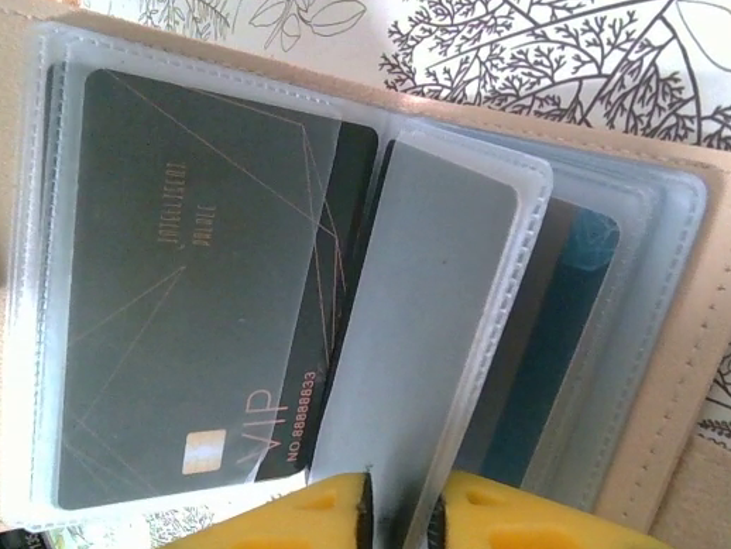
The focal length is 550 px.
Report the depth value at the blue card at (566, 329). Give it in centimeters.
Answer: 9.3 centimetres
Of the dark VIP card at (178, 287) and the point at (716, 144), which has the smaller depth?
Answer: the point at (716, 144)
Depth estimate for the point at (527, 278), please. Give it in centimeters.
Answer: 9.9 centimetres
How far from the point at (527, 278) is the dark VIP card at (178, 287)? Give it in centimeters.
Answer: 6.3 centimetres
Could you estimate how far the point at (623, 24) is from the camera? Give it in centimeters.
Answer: 9.0 centimetres
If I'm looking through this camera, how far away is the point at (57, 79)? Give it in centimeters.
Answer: 8.5 centimetres
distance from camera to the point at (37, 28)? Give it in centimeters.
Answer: 8.5 centimetres
